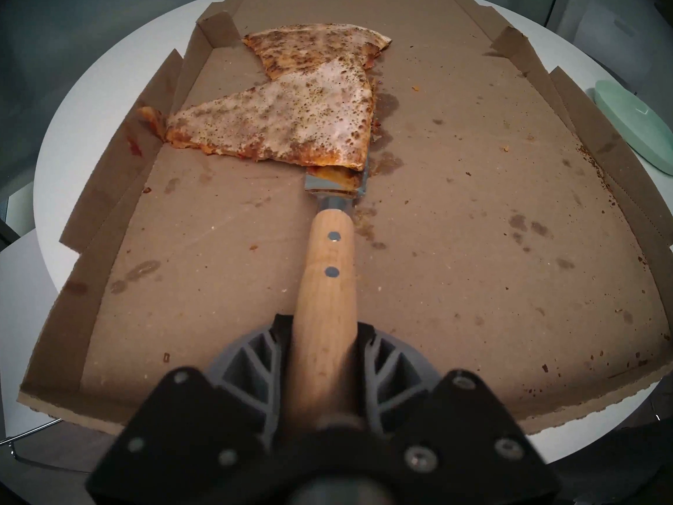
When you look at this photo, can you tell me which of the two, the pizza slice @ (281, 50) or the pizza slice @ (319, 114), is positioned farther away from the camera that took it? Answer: The pizza slice @ (281, 50)
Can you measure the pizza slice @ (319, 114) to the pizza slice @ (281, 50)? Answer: ~15.7 centimetres
